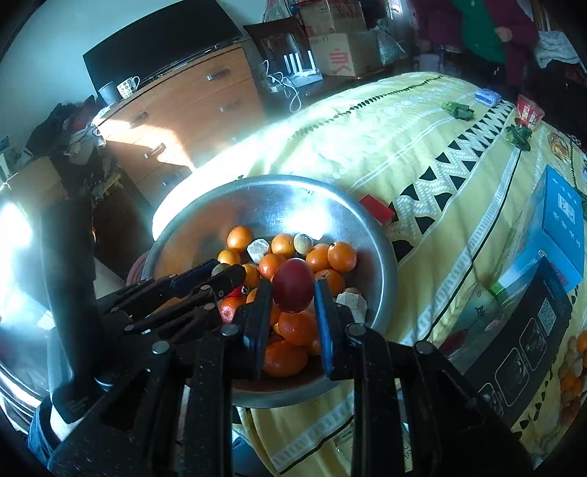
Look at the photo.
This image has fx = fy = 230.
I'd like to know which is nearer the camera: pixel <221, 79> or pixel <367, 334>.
Pixel <367, 334>
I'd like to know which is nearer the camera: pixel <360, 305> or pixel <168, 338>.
Pixel <168, 338>
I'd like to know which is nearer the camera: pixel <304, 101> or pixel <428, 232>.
Pixel <428, 232>
